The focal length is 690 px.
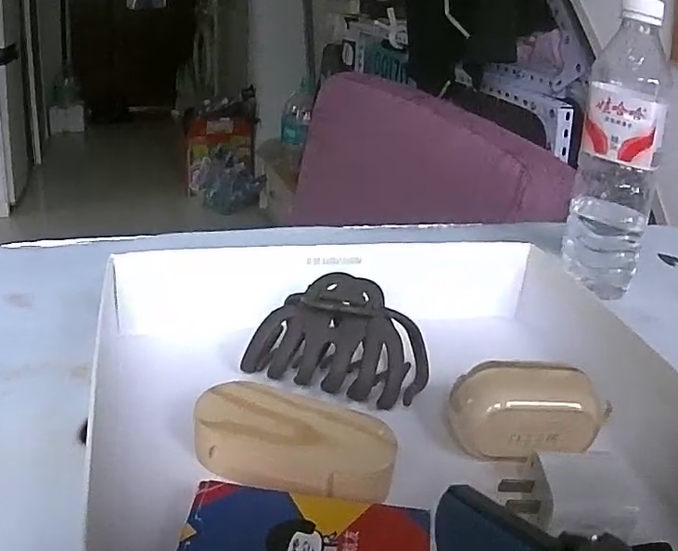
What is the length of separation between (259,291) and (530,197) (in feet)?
1.53

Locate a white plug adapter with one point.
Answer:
[580,482]

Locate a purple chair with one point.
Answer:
[422,168]

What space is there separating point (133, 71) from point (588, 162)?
4.11m

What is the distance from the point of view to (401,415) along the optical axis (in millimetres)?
341

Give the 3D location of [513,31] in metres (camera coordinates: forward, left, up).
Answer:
(0.928, -0.258, 0.346)

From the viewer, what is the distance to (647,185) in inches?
18.21

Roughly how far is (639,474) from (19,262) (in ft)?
1.41

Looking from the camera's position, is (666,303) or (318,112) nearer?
(666,303)

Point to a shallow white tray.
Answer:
(108,394)

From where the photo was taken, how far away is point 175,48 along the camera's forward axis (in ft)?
13.67

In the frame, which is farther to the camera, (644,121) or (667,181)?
(667,181)

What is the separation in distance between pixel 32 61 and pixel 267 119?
1.37 meters

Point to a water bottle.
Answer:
(618, 158)

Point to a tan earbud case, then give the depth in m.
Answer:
[525, 409], 0.297 m

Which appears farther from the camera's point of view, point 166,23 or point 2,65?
point 166,23

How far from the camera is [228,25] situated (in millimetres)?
3354

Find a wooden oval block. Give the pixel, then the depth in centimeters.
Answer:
[294, 442], 27.9 centimeters

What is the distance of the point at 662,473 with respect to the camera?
0.31 meters

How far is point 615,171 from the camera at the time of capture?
0.46 metres

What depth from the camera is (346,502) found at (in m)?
0.25

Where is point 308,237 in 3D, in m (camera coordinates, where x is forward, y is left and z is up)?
(0.543, 0.024, 0.030)

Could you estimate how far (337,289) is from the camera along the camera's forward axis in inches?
14.19
